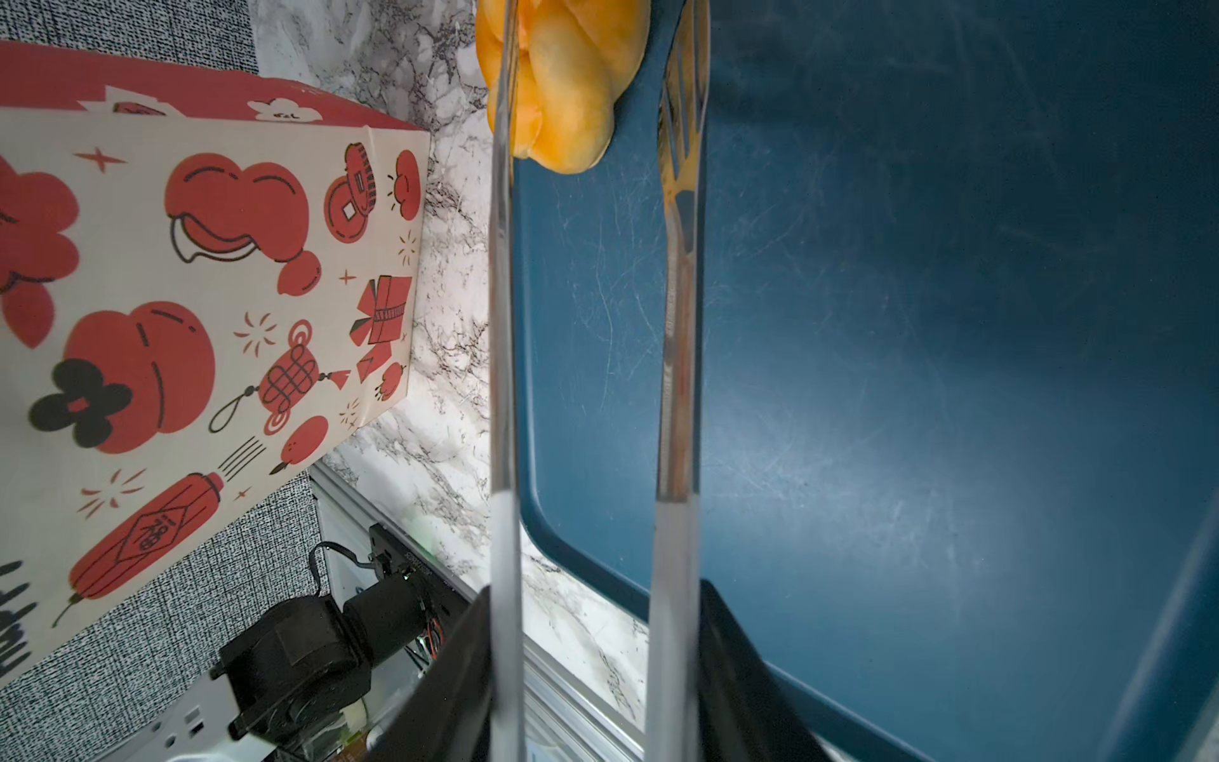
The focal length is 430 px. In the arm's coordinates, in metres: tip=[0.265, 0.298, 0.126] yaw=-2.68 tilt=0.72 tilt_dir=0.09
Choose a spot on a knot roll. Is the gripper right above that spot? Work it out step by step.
Knot roll: pixel (568, 79)
Where the gripper would land: (764, 454)
Gap right in the image ≈ -0.078 m
Gap up in the image ≈ 0.138 m
Image right, in the arm's axes = (cos(yaw), sin(yaw)) = (cos(-2.68), sin(-2.68)) = (-0.895, -0.445)
Image up, in the arm's axes = (-sin(yaw), cos(yaw)) = (0.445, -0.895)
Move = gap right × image right + gap up × image up = -0.078 × (-0.895, -0.445) + 0.138 × (0.445, -0.895) = (0.131, -0.089) m
Target = tip + move = (0.265, 0.298) + (0.131, -0.089) = (0.396, 0.209) m
Distance to move = √(0.131² + (-0.089)²) = 0.158 m
Lined up (within 0.02 m)? 0.158 ≥ 0.02, so no
